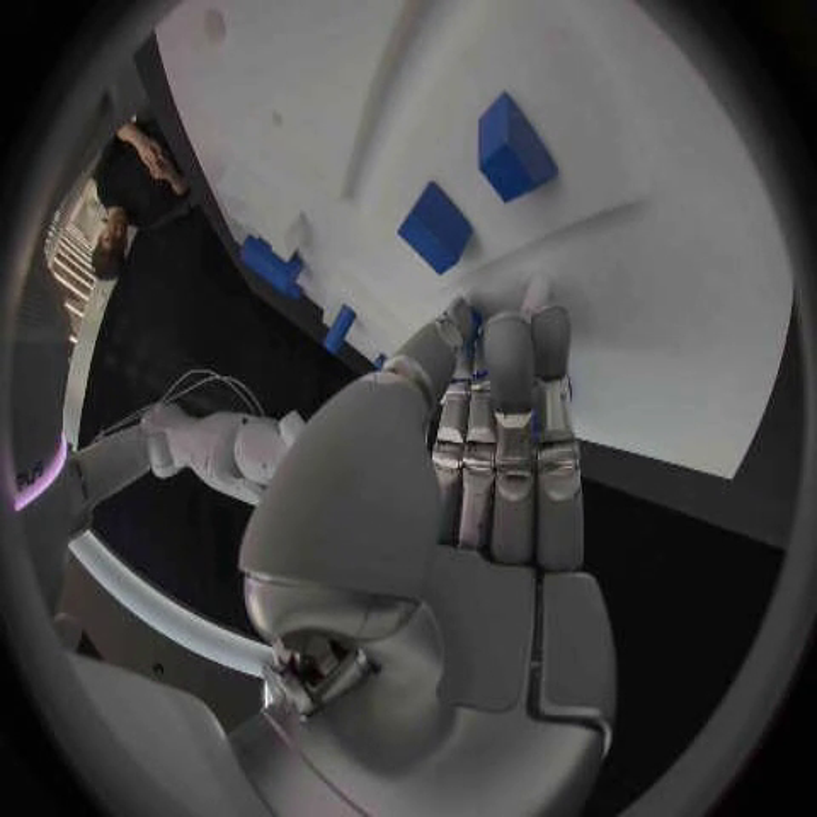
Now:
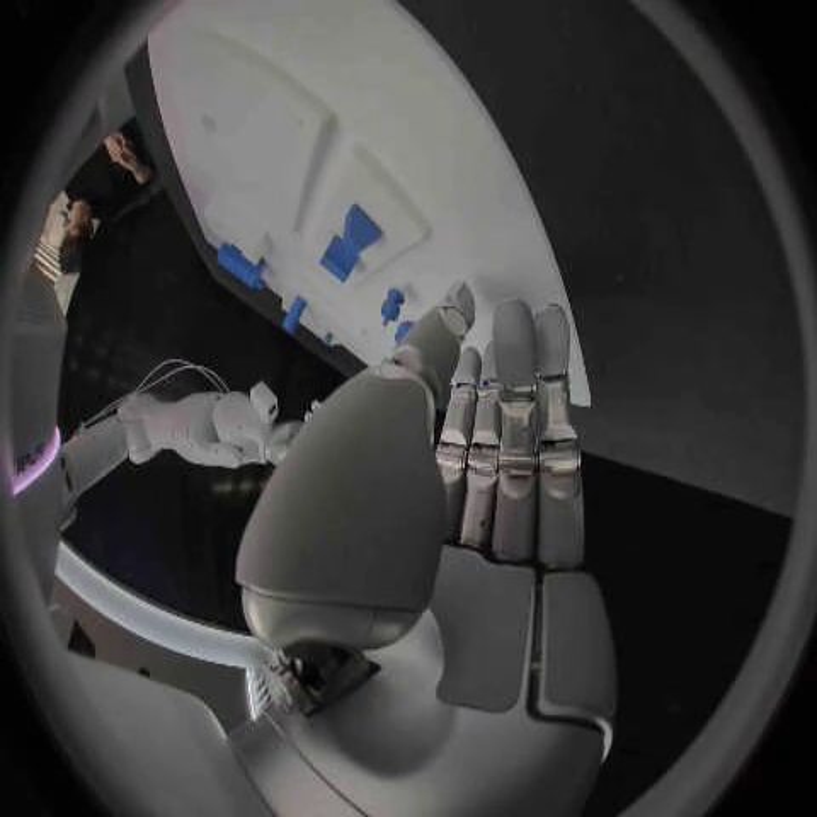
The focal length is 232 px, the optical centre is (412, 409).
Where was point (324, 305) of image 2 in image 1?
[379, 318]
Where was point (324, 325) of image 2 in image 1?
[376, 345]
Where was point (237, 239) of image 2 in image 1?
[264, 228]
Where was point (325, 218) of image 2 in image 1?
[411, 153]
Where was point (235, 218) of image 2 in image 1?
[259, 194]
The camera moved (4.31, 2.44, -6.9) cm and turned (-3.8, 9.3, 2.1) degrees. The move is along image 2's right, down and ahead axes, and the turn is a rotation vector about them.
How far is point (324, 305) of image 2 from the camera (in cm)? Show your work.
Same point in image 1: (379, 318)
Lens distortion: too large to triangulate
Estimated depth ≈ 25.6 cm
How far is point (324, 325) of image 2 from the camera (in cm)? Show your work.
Same point in image 1: (376, 345)
Lens distortion: too large to triangulate
Estimated depth ≈ 32.4 cm
